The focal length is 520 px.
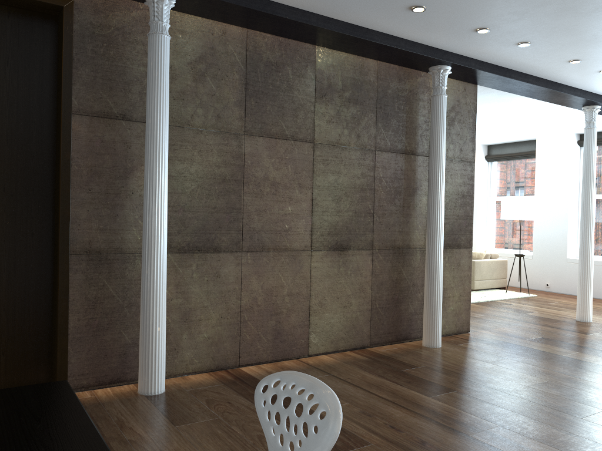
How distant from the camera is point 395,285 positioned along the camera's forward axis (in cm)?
546

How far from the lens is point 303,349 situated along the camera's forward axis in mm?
4844

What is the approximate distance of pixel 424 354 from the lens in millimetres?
5069

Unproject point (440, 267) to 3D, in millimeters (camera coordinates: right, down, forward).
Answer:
(1433, 433, 5373)

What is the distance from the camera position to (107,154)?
384 cm

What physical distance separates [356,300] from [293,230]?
104cm

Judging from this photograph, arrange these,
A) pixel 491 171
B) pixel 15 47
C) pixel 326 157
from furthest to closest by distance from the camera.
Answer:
1. pixel 491 171
2. pixel 326 157
3. pixel 15 47

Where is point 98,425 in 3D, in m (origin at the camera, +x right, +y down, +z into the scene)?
(-1.24, 1.23, 3.20)

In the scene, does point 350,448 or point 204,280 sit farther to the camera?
point 204,280

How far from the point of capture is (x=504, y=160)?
1111 centimetres

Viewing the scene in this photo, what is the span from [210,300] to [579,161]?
831 centimetres

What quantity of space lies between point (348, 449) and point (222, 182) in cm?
234

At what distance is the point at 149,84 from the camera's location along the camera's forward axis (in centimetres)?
375

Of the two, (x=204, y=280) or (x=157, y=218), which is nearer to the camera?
(x=157, y=218)

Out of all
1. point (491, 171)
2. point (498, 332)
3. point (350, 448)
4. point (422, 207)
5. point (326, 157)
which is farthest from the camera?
point (491, 171)

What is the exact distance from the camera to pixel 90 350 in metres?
3.82

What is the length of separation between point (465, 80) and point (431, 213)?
166 cm

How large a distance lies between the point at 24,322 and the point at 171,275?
109 cm

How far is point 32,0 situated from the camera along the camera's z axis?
140 inches

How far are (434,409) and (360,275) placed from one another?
70.2 inches

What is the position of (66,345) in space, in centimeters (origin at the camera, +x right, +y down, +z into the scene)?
(-168, 86, 372)

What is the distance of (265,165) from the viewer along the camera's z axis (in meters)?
4.57

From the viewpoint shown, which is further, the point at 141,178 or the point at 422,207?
the point at 422,207
